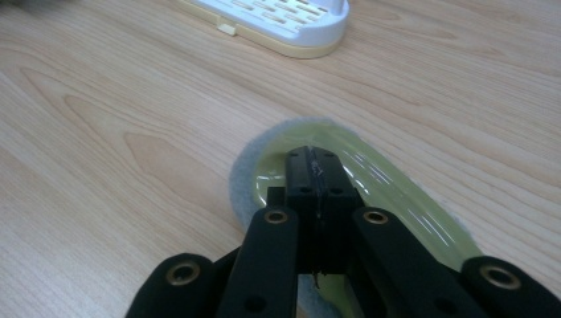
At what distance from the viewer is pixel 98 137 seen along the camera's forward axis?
17.7 cm

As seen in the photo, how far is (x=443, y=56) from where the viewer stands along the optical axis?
0.758 ft

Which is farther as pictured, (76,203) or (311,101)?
(311,101)

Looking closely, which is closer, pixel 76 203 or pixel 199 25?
pixel 76 203

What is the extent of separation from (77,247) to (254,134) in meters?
0.11

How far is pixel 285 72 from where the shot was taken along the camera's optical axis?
8.43 inches

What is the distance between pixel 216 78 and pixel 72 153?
10.2 centimetres

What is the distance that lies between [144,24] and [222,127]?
13.4 cm

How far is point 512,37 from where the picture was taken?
247mm

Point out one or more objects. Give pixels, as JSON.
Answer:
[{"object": "sponge", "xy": [369, 179]}]

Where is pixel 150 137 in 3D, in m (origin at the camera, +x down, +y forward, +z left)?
(-0.013, 0.179, 0.081)

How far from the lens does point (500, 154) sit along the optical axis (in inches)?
7.12

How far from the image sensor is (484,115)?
7.78 inches

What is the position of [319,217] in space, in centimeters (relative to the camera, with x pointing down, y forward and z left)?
(1.7, 8.2, -1.1)

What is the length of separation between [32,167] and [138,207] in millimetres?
71

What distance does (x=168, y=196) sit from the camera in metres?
0.16

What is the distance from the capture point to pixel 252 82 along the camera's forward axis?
8.16 inches

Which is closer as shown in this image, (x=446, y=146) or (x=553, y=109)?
(x=446, y=146)
